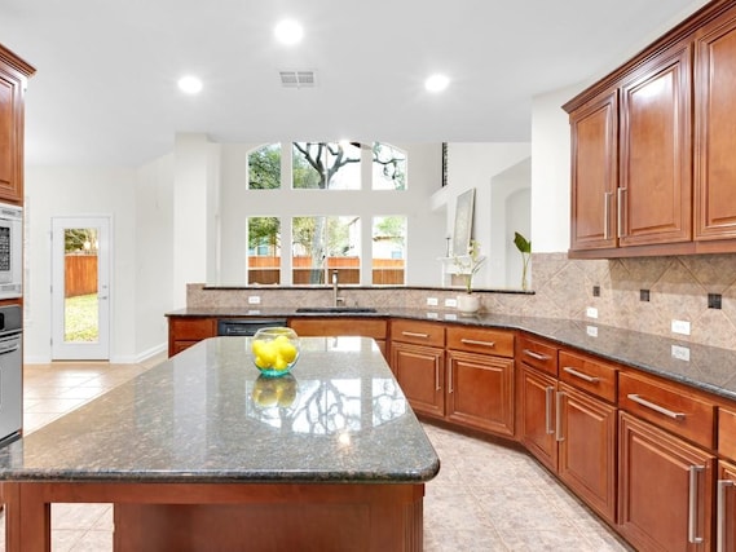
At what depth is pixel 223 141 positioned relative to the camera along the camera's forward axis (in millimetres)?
4695

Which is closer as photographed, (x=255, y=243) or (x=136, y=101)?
(x=136, y=101)

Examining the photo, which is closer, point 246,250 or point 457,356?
point 457,356

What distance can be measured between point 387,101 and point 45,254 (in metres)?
4.92

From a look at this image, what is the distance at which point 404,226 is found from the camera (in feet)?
33.1

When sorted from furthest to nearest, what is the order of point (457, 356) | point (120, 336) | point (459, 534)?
point (120, 336), point (457, 356), point (459, 534)

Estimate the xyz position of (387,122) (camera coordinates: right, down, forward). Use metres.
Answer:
(0.18, -1.45, 4.23)

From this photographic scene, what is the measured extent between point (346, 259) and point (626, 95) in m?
7.88

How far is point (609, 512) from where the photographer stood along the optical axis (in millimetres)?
2083

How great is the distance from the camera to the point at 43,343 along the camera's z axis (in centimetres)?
571

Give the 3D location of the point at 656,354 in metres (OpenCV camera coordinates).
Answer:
(1.28, 0.35, 2.04)

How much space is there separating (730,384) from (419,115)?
3.19 m

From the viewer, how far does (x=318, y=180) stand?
10156 mm

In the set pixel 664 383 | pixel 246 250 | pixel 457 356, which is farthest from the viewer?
pixel 246 250

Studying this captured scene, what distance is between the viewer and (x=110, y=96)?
3.51m

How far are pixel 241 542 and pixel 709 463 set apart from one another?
151 centimetres

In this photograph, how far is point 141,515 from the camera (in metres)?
1.16

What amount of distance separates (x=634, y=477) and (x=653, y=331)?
1.00 metres

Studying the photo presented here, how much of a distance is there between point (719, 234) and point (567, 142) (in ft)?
5.92

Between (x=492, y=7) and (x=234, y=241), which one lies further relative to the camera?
(x=234, y=241)

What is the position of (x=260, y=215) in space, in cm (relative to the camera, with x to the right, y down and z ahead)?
(-240, -136, 985)

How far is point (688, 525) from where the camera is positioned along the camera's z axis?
5.30ft

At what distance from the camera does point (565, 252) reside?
3.34 metres
